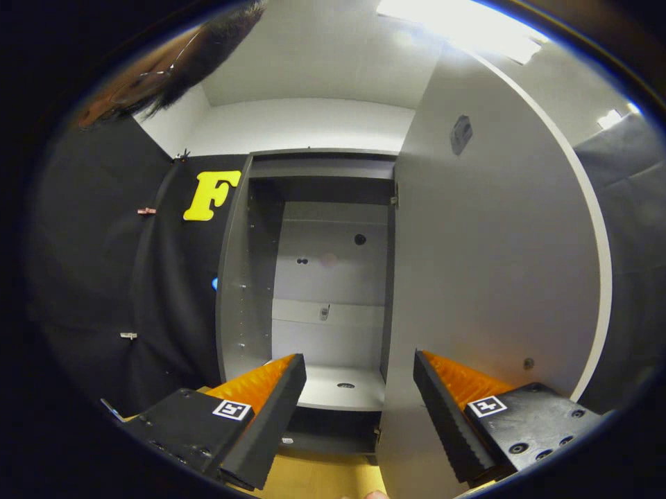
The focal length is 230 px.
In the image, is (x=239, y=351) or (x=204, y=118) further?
(x=204, y=118)

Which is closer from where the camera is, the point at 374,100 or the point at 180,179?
the point at 180,179

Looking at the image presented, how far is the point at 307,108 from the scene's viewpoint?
113.7 cm

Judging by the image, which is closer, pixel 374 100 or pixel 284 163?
pixel 284 163

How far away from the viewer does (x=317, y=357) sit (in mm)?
646

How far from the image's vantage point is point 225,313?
400mm

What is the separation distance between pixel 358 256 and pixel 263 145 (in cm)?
84.4

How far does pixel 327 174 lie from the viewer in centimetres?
46.1

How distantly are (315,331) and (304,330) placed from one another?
0.118 feet

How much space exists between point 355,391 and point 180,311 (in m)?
0.757

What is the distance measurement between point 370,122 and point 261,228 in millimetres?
1106

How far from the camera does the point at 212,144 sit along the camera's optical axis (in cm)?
99.4

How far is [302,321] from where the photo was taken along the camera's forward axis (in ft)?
2.214

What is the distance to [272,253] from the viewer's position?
69.1cm

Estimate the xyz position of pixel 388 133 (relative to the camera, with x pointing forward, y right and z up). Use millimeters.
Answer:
(1159, 319, 810)

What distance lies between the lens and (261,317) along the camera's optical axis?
23.26 inches

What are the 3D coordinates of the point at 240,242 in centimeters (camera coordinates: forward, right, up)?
(46.7, -20.7, 1.9)
